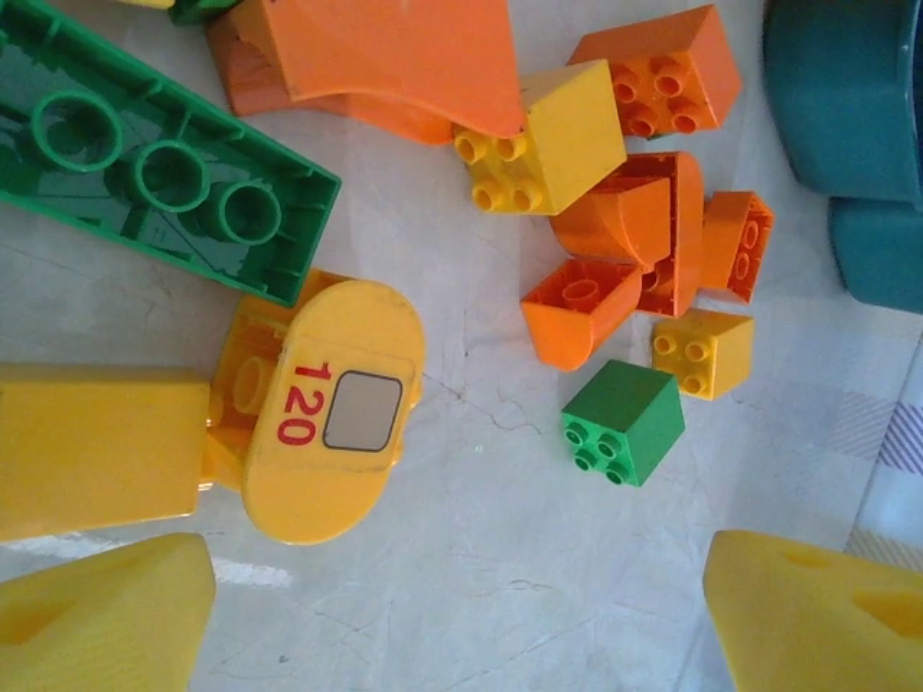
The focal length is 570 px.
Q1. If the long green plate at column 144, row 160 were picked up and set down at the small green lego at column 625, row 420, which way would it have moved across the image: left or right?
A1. right

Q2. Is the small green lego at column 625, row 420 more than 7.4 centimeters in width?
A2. no

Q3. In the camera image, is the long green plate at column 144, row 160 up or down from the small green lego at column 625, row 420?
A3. up

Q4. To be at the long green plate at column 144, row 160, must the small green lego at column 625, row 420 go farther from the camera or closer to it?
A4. closer

